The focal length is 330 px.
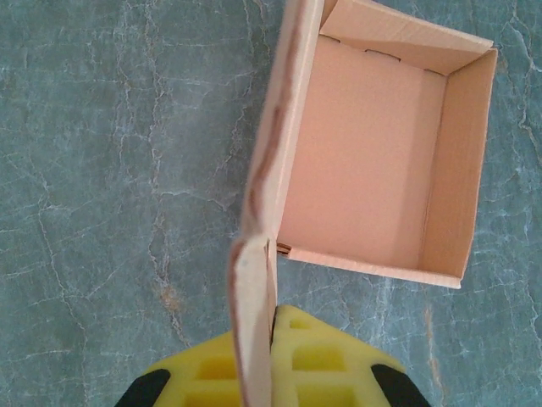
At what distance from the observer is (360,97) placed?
0.219 m

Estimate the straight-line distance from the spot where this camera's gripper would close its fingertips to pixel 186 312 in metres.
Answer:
0.117

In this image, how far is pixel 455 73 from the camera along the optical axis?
0.737 feet

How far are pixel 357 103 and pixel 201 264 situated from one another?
144 mm

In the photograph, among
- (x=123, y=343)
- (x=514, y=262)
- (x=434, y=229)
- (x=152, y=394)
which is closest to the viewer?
(x=152, y=394)

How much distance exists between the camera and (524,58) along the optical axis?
251 mm

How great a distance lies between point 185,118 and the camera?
204mm

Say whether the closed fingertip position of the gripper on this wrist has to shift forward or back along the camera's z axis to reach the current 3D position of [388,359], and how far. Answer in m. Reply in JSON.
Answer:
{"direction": "back", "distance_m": 0.029}

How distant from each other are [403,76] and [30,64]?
0.233 metres

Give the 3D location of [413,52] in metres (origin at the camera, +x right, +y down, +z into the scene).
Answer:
(0.095, -0.097, 0.213)

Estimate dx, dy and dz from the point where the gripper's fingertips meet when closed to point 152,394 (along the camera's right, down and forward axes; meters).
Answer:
(-0.021, -0.002, -0.037)

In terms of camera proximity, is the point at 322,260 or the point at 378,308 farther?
the point at 378,308

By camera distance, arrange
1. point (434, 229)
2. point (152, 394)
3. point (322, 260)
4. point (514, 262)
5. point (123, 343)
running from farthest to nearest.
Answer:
1. point (514, 262)
2. point (434, 229)
3. point (123, 343)
4. point (322, 260)
5. point (152, 394)

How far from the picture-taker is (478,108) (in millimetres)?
202

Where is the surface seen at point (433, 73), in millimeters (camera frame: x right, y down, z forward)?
(115, -91, 229)

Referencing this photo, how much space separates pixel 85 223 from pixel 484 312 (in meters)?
0.267

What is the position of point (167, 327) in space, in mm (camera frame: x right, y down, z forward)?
(-58, 72, 193)

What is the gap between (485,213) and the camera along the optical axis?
236 millimetres

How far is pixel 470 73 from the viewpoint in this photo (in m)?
0.212

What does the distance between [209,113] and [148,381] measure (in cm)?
17.2

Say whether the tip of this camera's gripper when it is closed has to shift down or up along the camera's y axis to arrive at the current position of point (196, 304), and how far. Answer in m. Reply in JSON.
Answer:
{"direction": "down", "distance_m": 0.025}

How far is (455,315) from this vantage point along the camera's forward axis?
226 mm

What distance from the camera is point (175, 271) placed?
7.74 inches

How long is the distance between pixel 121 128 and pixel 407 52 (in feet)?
0.611

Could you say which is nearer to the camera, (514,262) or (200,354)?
(200,354)

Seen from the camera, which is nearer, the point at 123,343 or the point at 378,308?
the point at 123,343
